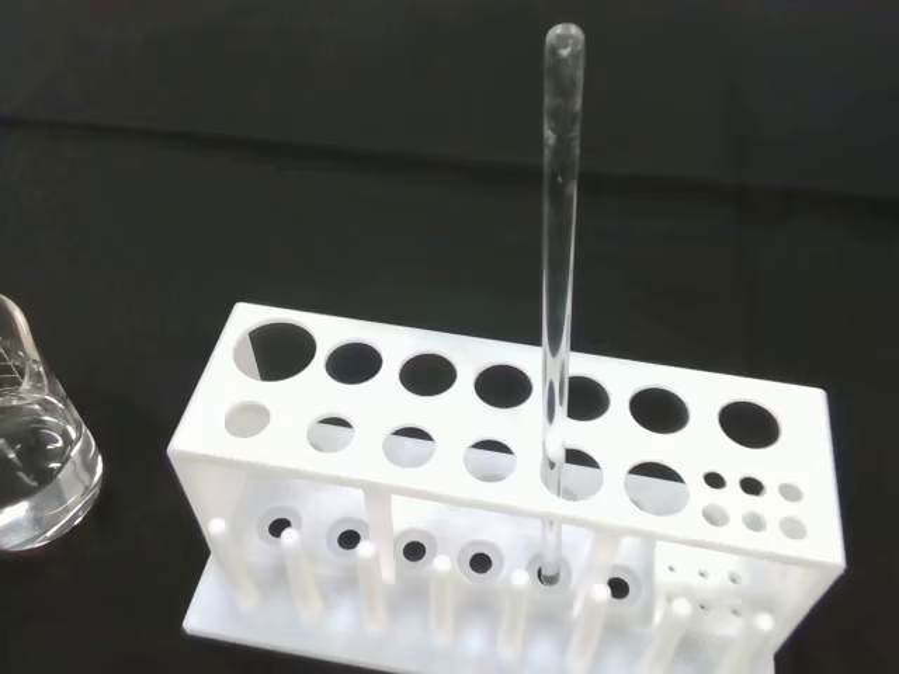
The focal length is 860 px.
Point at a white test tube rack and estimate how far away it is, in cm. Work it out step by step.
Pixel: (704, 534)
Opposite edges: (175, 466), (843, 566)
Span in pixels = √((843 - 175)² + (566 - 466)²) = 675 px
Actual span ≈ 22.6 cm
Depth = focal length × actual span / span in pixels = 860 × 22.6 / 675 = 28.8 cm
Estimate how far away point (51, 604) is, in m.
0.352
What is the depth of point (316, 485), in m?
0.383
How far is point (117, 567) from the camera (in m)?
0.362
